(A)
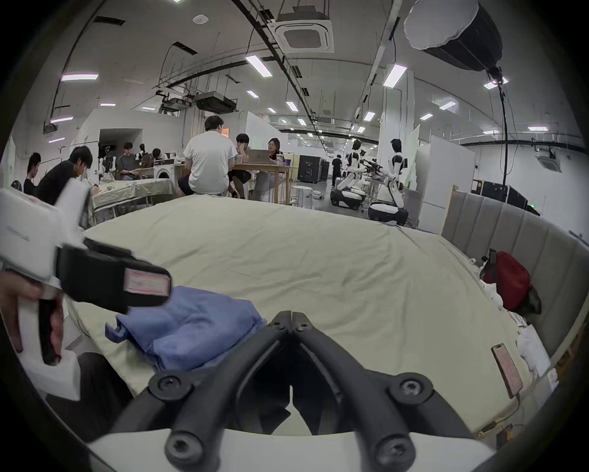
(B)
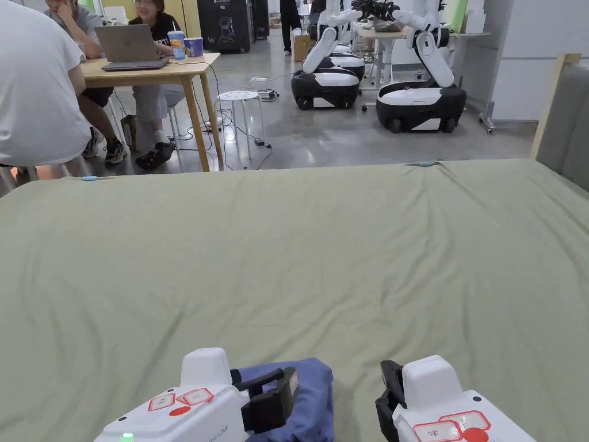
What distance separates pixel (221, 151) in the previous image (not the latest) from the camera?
1.52m.
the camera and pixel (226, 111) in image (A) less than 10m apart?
Yep.
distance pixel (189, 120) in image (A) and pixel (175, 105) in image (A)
0.99m.
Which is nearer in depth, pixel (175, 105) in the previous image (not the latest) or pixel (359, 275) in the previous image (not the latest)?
Pixel (359, 275) in the previous image (not the latest).
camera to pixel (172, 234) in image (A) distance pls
0.56m.
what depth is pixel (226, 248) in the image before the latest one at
0.52m.
